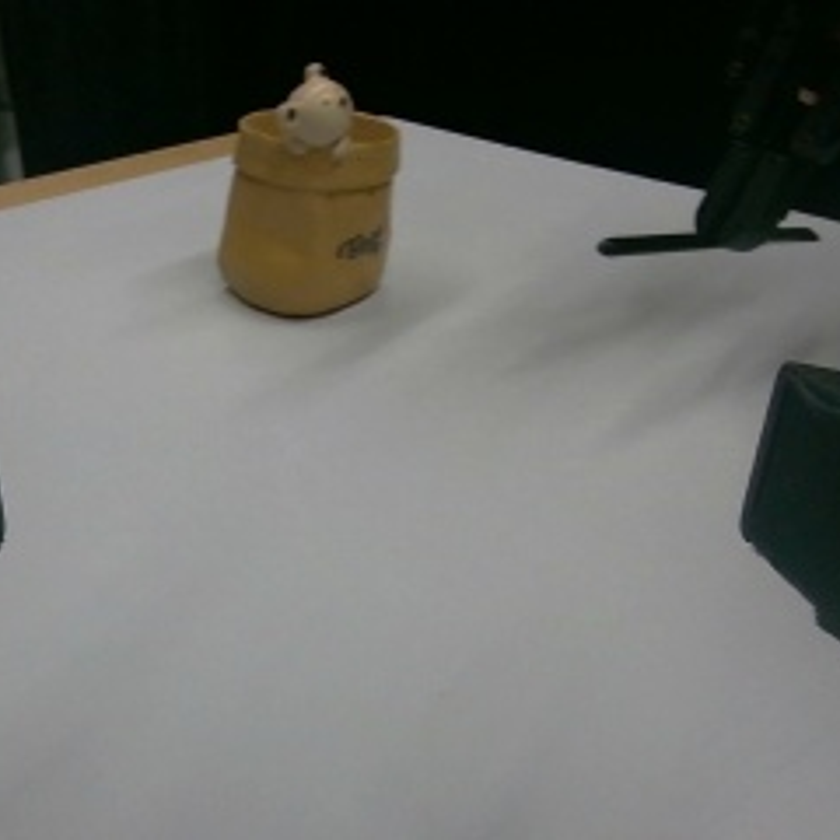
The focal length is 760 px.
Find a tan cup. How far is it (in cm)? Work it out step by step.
Pixel: (306, 236)
Endpoints: (230, 204), (390, 220)
Span in the image = √((390 − 230)² + (220 − 204)²) = 161 px
Real span ≈ 7.4 cm
Depth = focal length × real span / span in the image = 760 × 7.4 / 161 = 34.9 cm
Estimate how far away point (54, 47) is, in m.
2.021
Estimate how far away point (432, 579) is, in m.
0.223
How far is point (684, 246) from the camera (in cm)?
33.0
